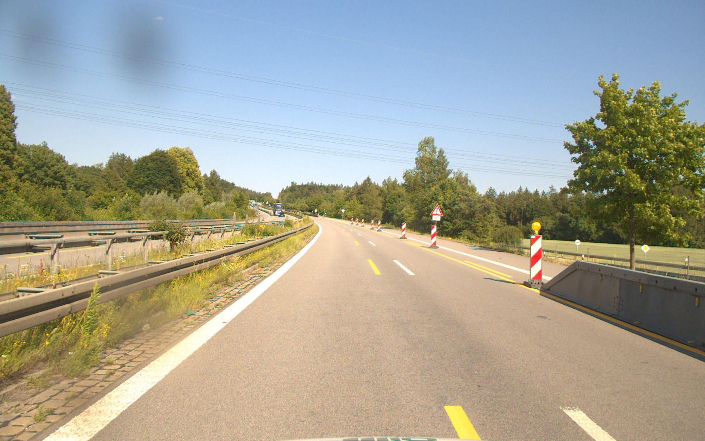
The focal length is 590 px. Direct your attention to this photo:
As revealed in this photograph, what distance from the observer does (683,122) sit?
2304cm

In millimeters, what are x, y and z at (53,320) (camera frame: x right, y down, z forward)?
(-3061, 989, 5961)

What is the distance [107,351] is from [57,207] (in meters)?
34.5

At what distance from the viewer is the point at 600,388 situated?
17.6 feet

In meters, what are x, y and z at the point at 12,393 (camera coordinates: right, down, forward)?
(-2.89, 1.40, 4.95)

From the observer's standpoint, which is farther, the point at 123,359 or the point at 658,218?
the point at 658,218

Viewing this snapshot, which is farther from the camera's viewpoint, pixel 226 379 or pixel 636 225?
pixel 636 225

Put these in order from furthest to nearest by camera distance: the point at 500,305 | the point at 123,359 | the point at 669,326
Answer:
the point at 500,305
the point at 669,326
the point at 123,359

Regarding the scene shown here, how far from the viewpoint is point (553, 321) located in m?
8.82

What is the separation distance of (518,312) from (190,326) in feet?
16.8

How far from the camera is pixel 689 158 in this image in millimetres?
24695

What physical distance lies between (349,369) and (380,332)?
1.91 meters

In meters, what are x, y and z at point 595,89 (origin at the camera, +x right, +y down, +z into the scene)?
(10.57, -5.44, 26.47)

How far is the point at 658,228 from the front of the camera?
26.4 m

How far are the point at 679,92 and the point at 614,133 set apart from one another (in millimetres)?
3861

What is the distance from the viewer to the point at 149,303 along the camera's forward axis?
8.37 m

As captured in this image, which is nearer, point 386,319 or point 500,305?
point 386,319

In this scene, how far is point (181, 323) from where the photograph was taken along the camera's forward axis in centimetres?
846

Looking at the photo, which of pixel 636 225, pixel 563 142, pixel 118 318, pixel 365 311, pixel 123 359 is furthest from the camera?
pixel 563 142

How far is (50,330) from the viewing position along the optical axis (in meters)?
5.66

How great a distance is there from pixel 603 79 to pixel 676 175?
5452 mm

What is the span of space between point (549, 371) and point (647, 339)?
7.91 ft

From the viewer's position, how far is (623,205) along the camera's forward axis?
28328 millimetres
